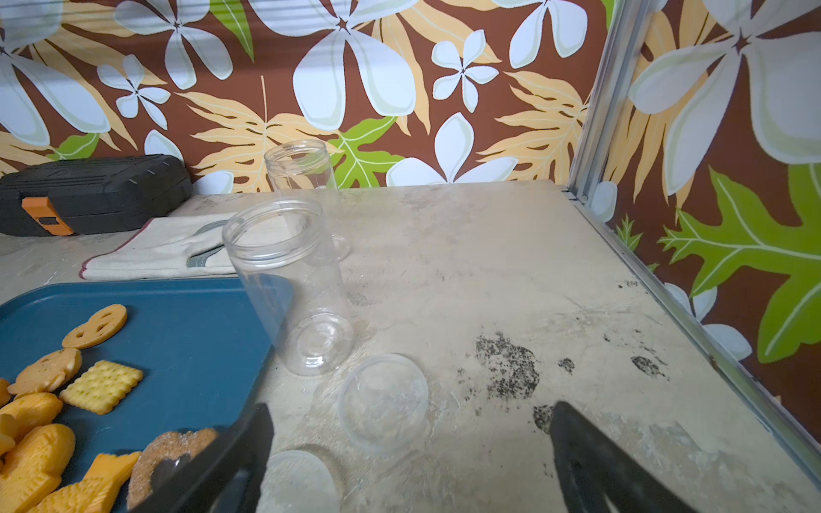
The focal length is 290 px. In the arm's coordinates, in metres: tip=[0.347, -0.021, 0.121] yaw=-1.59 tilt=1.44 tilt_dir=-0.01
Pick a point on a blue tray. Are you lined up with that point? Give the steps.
Blue tray: at (192, 337)
Going straight down, the gripper lands: below the picture
Offset right in the picture ≈ -0.206 m
Offset up in the picture ≈ 0.127 m
Picture right, in the arm's axes = (cos(yaw), sin(yaw)) = (cos(-1.59), sin(-1.59)) = (-0.019, -1.000)
Picture up, in the arm's axes = (-sin(yaw), cos(yaw)) = (1.000, -0.019)
Move = offset right × picture right + offset up × picture up = -0.206 × (-0.019, -1.000) + 0.127 × (1.000, -0.019) = (0.131, 0.204) m
Goal = tip + move = (0.347, -0.021) + (0.131, 0.204) = (0.478, 0.183) m
Distance to move = √(0.131² + 0.204²) = 0.242 m
Lined up (within 0.02 m)? 0.242 ≥ 0.02, so no
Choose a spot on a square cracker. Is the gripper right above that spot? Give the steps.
Square cracker: at (98, 390)
Going straight down, the gripper lands: below the picture
Offset right in the picture ≈ -0.241 m
Offset up in the picture ≈ 0.073 m
Picture right, in the arm's axes = (cos(yaw), sin(yaw)) = (cos(-1.59), sin(-1.59)) = (-0.019, -1.000)
Picture up, in the arm's axes = (-sin(yaw), cos(yaw)) = (1.000, -0.019)
Move = offset right × picture right + offset up × picture up = -0.241 × (-0.019, -1.000) + 0.073 × (1.000, -0.019) = (0.078, 0.240) m
Goal = tip + move = (0.347, -0.021) + (0.078, 0.240) = (0.425, 0.219) m
Distance to move = √(0.078² + 0.240²) = 0.252 m
Lined up (within 0.02 m)? 0.252 ≥ 0.02, so no
